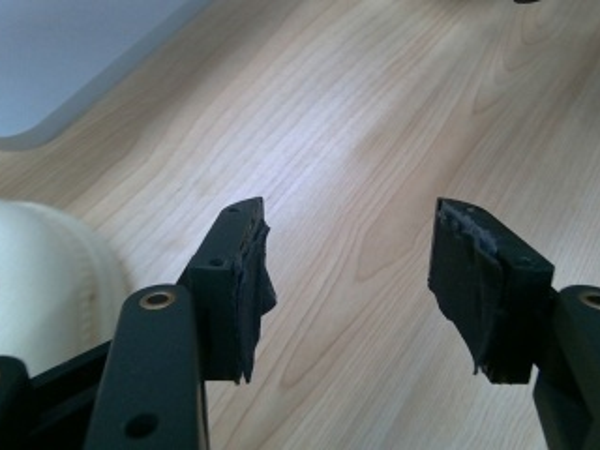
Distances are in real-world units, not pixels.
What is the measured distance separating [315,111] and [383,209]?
0.07 metres

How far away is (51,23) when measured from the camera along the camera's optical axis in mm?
214

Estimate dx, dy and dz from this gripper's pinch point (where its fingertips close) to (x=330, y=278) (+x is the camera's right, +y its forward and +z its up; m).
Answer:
(0.002, 0.080, -0.023)

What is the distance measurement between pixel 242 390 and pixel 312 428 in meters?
0.03

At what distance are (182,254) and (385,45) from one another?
17.4cm

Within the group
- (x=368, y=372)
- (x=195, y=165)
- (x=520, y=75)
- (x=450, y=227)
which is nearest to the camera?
(x=450, y=227)

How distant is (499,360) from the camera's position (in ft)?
0.26

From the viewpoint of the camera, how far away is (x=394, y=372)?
0.590 feet

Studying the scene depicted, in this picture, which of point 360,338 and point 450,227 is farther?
point 360,338

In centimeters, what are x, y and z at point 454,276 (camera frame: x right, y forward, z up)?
(3.6, 9.4, -1.2)

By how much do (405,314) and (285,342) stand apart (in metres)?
0.06

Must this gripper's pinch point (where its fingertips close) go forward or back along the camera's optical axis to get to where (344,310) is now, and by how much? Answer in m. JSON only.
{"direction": "forward", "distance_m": 0.076}

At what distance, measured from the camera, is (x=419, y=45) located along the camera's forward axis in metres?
0.25

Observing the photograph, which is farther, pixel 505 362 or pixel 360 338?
pixel 360 338

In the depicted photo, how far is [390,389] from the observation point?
0.18 m

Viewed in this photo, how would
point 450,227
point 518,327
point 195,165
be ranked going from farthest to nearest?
1. point 195,165
2. point 450,227
3. point 518,327

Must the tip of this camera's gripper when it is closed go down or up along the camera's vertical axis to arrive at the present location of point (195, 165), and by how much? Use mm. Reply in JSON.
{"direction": "up", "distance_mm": 31}

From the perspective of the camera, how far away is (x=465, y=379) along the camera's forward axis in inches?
7.19

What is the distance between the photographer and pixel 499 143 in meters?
0.23

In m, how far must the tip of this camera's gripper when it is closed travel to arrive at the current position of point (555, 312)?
0.05

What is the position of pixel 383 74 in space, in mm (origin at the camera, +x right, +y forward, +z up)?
(50, 240, 89)

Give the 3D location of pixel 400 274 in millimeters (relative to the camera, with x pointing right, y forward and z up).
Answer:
(49, 196, -24)

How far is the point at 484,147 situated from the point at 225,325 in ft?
0.67

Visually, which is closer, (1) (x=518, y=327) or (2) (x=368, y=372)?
(1) (x=518, y=327)

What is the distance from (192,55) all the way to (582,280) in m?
0.24

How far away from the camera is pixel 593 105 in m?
0.25

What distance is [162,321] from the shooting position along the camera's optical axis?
66 millimetres
